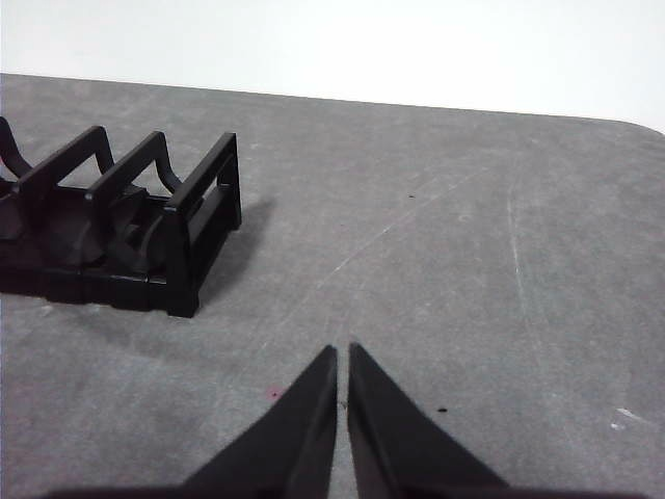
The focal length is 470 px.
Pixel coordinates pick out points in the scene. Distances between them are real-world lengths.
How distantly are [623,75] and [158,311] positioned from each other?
68.5cm

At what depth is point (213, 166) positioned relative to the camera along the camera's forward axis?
309 mm

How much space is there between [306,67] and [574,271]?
47.3cm

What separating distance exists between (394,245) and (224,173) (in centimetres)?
14.4

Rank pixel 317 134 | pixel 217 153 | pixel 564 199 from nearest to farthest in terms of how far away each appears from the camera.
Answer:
pixel 217 153 → pixel 564 199 → pixel 317 134

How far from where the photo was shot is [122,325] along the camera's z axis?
0.285m

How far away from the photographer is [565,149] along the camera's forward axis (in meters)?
0.594

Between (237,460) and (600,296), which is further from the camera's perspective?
(600,296)

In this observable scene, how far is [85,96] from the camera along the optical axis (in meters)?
0.626

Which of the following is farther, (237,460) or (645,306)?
(645,306)

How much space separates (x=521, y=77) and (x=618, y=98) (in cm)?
14.6

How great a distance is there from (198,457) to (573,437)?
0.187 meters

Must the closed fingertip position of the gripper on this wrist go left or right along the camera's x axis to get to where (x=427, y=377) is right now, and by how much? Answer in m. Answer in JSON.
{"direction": "right", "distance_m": 0.049}

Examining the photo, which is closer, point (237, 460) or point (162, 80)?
point (237, 460)

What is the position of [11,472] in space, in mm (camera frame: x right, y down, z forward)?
(-145, 99, 205)

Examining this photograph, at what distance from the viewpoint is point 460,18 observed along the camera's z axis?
2.066 feet

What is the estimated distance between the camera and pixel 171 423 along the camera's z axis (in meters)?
0.232

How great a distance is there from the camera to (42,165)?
11.20 inches

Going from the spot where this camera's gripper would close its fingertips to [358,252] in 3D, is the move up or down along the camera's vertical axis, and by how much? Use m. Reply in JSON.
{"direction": "up", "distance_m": 0.026}

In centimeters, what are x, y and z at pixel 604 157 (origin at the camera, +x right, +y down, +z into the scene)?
(32.4, -11.1, 57.9)

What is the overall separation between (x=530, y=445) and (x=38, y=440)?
9.34 inches

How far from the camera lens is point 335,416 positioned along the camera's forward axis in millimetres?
111

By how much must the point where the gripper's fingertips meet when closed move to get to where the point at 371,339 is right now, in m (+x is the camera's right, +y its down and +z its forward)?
(0.018, 0.027, 0.168)

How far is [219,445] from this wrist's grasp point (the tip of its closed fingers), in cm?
13.3

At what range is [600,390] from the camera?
0.269 metres

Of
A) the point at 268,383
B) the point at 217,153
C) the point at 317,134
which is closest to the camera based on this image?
the point at 268,383

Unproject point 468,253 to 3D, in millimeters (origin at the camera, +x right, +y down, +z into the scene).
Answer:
(103, 4, 378)
